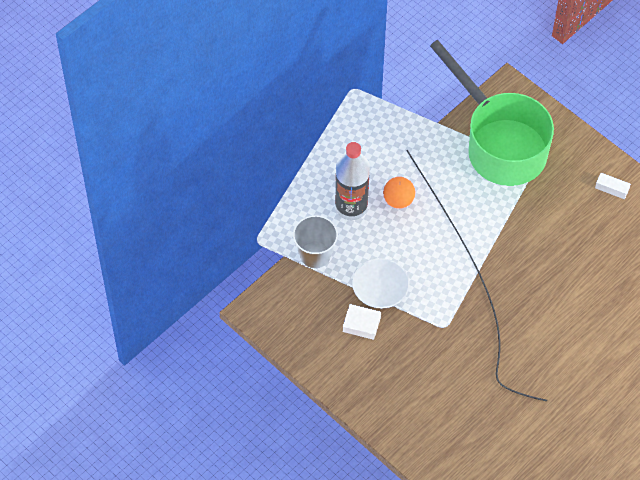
estimated 3D distance, the block located at (612, 186) to the bottle located at (352, 183) = 0.6 meters
further back: the box located at (361, 321) or the point at (444, 105) = The point at (444, 105)
depth reading for the point at (410, 390) = 3.6 meters
the point at (392, 191) z-depth = 3.7 meters
the bottle located at (352, 183) z distance from camera = 3.7 meters
d_depth(the point at (91, 226), the block located at (612, 186)) = 0.8 meters
closer to viewer the point at (305, 237) vs the point at (185, 350) = The point at (305, 237)
